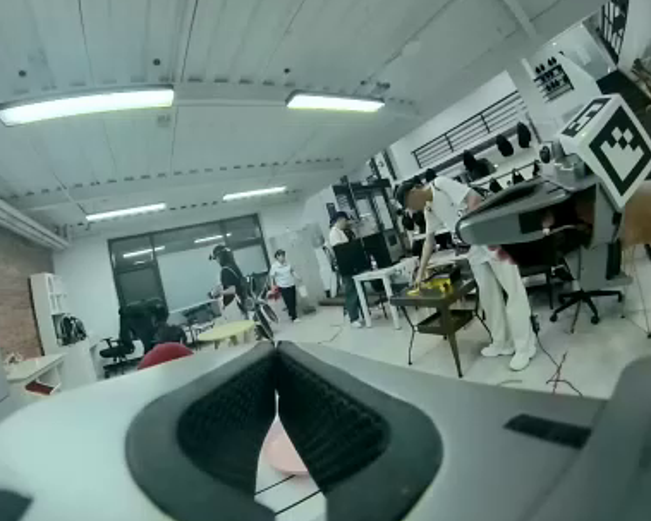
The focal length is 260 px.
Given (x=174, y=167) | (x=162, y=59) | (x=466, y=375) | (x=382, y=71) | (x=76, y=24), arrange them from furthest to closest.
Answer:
1. (x=174, y=167)
2. (x=382, y=71)
3. (x=466, y=375)
4. (x=162, y=59)
5. (x=76, y=24)

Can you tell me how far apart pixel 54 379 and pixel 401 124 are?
6.050m

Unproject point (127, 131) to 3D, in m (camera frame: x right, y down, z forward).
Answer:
(-2.004, -1.284, 1.951)

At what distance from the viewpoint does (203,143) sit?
9.073 ft

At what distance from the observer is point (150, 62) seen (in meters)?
1.290

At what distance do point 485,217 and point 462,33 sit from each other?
321.7 cm

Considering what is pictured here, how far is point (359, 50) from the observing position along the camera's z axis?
2.007 metres

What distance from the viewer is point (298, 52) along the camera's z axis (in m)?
1.801

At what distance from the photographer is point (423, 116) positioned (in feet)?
11.645

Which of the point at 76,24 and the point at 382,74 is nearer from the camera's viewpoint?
the point at 76,24

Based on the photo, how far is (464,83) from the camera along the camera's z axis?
9.794 ft

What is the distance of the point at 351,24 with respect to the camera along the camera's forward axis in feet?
5.386

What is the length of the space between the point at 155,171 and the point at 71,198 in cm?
129.2

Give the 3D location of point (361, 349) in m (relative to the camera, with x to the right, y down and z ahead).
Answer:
(0.432, 1.042, 3.076)

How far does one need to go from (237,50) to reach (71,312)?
17.728 feet

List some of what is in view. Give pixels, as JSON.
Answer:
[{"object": "pink plate", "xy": [282, 454]}]

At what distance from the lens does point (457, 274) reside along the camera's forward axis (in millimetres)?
2262

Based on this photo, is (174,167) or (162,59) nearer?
(162,59)
